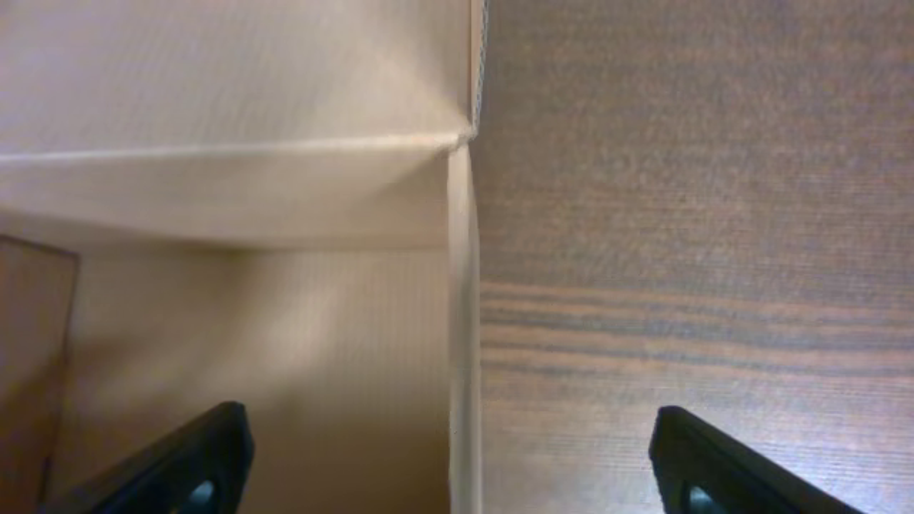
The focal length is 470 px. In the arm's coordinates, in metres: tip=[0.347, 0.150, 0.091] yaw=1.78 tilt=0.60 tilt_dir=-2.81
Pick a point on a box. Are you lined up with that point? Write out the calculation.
Box: at (236, 133)
Where the gripper would land if it went straight down: (451, 425)
Offset right in the picture ~ -0.054 m
Offset up in the picture ~ 0.067 m
Picture right, in the arm's axes = (cos(yaw), sin(yaw)) = (cos(1.78), sin(1.78)) = (-0.208, 0.978)
Picture up, in the arm's axes = (-sin(yaw), cos(yaw)) = (-0.978, -0.208)
Move = offset right * picture right + offset up * picture up = -0.054 * (-0.208, 0.978) + 0.067 * (-0.978, -0.208) = (-0.054, -0.067) m
Target = tip + move = (0.347, 0.150) + (-0.054, -0.067) = (0.293, 0.083) m
Length of the move = sqrt((-0.054)**2 + (-0.067)**2) = 0.086 m
Lined up (within 0.02 m)? 0.086 >= 0.02, so no
